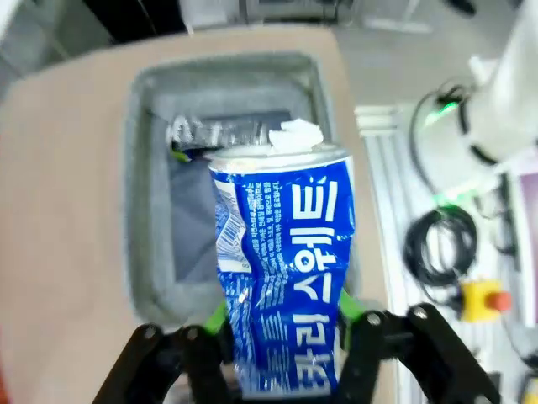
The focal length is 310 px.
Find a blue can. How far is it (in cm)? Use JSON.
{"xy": [284, 214], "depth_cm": 10.1}
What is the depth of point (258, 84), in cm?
37.2
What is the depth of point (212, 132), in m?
0.34
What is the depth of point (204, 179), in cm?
36.5
